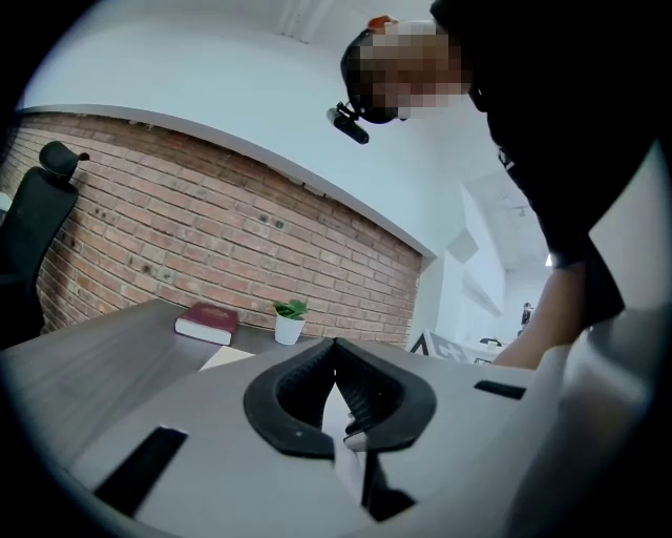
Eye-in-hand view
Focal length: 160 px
For this photo, is the surface at [276, 249] or the surface at [425, 195] closer to the camera?
Answer: The surface at [276, 249].
Where in the image can you see the plant?
Answer: [289, 322]
